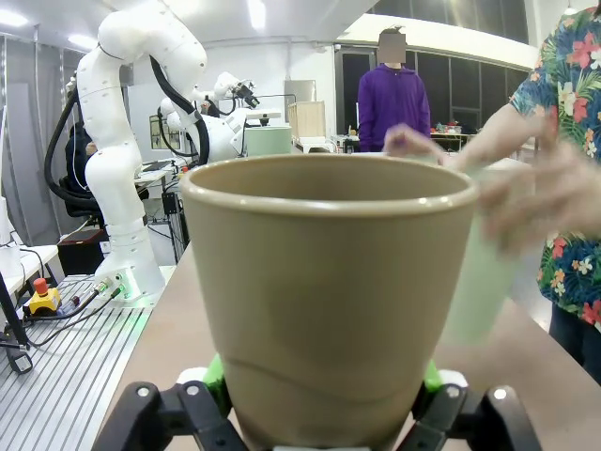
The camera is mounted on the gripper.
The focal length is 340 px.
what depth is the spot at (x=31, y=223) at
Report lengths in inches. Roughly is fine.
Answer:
~112 in
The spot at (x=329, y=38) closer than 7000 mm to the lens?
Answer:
Yes
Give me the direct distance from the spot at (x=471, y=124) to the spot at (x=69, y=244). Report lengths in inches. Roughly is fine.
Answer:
~267 in
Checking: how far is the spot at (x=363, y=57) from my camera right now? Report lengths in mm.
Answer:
~5449 mm
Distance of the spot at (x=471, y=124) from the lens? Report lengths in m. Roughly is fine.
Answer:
~5.86 m
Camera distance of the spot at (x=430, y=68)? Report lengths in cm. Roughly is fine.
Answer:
~550 cm
